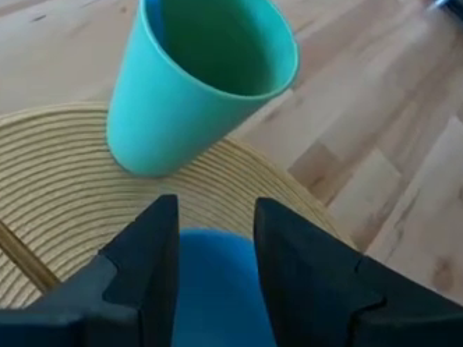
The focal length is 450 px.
What distance separates the green cup at column 240, row 38 from the camera? -> 27.0 centimeters
The green cup at column 240, row 38 is the target. How far do I shift sideways and vertically to align? -> 2.4 centimeters right, 2.2 centimeters up
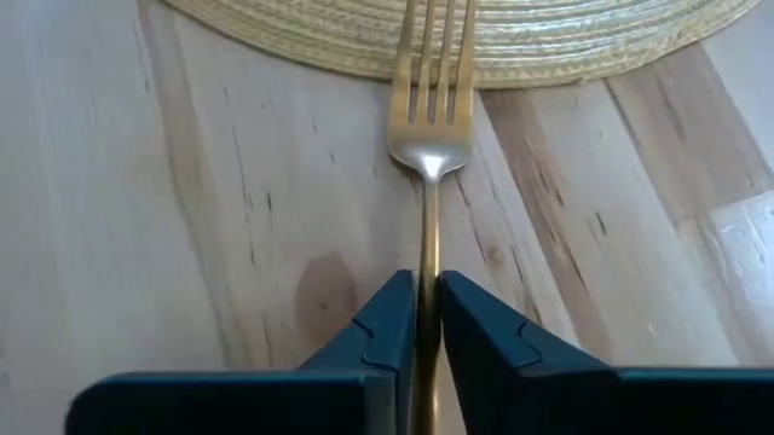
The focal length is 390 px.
What distance separates the fork at column 431, row 134 from the camera? -> 11.2 centimeters
The fork at column 431, row 134 is the target. How far do I shift sideways and vertically to align? -> 0.0 centimeters left, 3.9 centimeters up
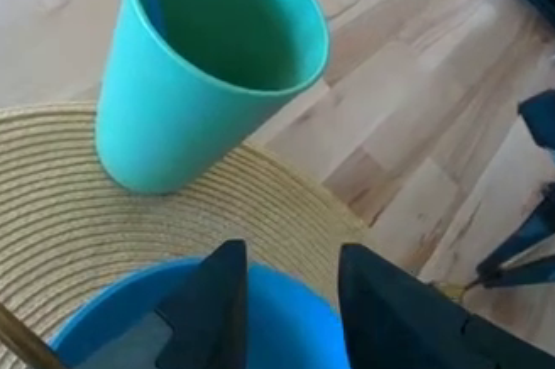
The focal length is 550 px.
What distance separates the green cup at column 198, row 83 from the camera? -> 19.7 centimeters
The green cup at column 198, row 83 is the target. How far do I shift sideways and vertically to align? -> 3.0 centimeters left, 1.9 centimeters up
